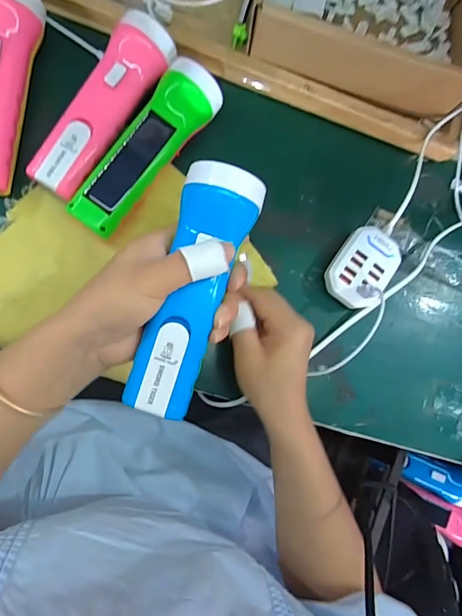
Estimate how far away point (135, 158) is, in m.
0.33
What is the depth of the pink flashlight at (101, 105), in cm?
34.3
